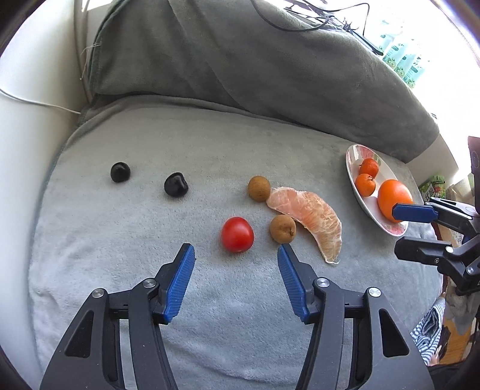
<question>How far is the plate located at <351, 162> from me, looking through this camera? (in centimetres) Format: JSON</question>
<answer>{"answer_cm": 24.3}</answer>
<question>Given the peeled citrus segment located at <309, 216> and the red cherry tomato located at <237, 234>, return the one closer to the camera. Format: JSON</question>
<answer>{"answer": "red cherry tomato"}</answer>
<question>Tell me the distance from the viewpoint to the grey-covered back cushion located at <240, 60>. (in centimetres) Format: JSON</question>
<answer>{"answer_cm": 18.2}</answer>
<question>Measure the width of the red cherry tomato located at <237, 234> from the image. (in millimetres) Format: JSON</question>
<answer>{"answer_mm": 28}</answer>
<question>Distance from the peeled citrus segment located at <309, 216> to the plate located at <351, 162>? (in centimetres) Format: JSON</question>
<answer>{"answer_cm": 14.4}</answer>
